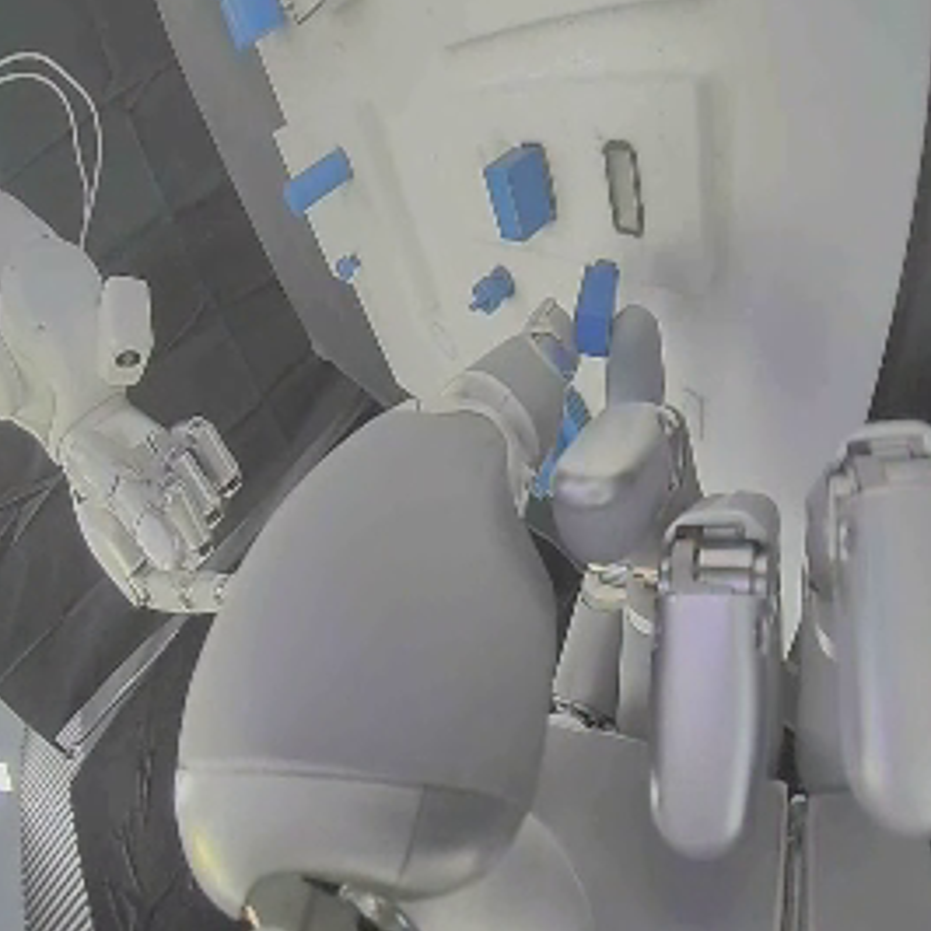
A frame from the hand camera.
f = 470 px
Set the gripper width for the blue block near 519,183: how wide is it?
Answer:
Around 0.8 in.
Guess how far the blue block near 519,183 is from the lens.
Answer:
Around 5.5 in.
